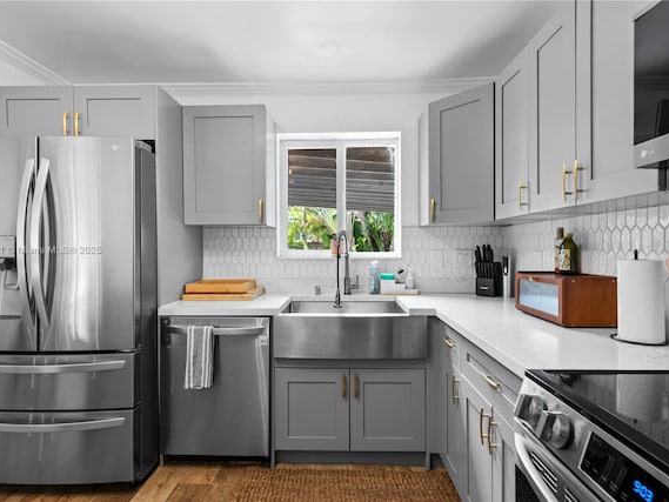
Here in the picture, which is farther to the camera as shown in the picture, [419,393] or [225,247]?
[225,247]

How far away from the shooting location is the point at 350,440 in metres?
2.56

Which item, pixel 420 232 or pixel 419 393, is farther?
pixel 420 232

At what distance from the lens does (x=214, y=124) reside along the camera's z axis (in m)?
2.95

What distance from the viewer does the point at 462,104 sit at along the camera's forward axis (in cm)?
273

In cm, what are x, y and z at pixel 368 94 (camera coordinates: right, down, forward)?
(25, -116, 336)

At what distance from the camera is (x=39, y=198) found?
2.19 metres

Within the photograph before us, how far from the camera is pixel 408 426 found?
2555 mm

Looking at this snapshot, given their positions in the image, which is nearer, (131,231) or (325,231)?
(131,231)

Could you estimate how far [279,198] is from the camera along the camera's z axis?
3491 millimetres

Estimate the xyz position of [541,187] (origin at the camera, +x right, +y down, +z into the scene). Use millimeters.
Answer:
(904, -278, 1985)

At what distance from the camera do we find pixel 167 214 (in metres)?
2.70

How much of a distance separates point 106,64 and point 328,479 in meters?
2.95

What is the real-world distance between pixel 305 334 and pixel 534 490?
1586mm

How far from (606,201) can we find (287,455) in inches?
83.4

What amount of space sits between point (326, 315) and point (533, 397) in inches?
60.6

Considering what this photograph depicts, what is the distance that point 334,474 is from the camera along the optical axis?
2.52m

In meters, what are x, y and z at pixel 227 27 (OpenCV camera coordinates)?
(-0.60, -1.25, 2.50)

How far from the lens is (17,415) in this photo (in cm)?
225

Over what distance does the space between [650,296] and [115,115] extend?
272 centimetres

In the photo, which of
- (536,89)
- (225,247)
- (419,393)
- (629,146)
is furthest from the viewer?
(225,247)

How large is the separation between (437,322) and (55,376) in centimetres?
201

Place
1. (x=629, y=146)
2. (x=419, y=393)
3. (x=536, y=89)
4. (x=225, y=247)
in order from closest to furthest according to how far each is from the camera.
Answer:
(x=629, y=146) < (x=536, y=89) < (x=419, y=393) < (x=225, y=247)
